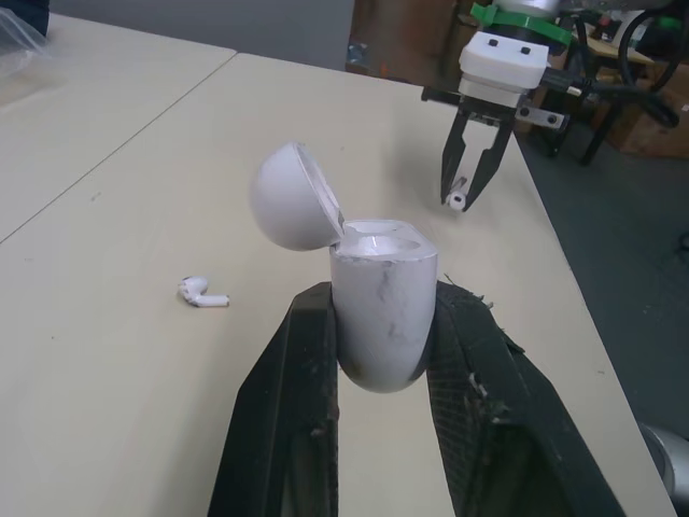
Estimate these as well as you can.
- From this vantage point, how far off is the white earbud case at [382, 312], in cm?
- 7.5 centimetres.
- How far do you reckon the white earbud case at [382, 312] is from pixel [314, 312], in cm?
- 1.2 centimetres.
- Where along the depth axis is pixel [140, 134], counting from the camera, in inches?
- 15.1 inches.
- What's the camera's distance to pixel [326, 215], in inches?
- 3.1 inches.
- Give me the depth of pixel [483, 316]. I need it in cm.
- 7.5 centimetres.
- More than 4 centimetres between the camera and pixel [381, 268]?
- Yep.
